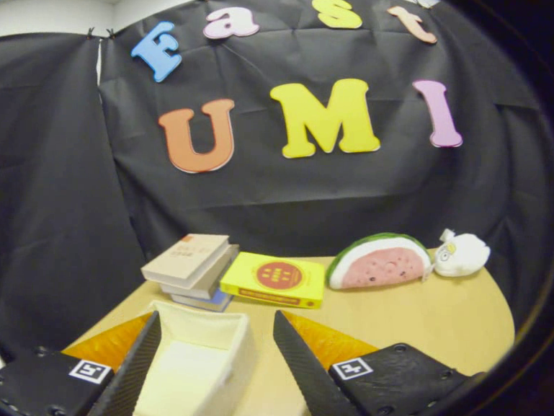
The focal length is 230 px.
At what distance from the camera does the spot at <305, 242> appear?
36.1 in.
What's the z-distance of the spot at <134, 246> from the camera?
38.3 in.
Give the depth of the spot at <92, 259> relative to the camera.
29.5 in.
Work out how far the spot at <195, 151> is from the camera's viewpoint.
35.0 in.
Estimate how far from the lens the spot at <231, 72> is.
30.5 in.
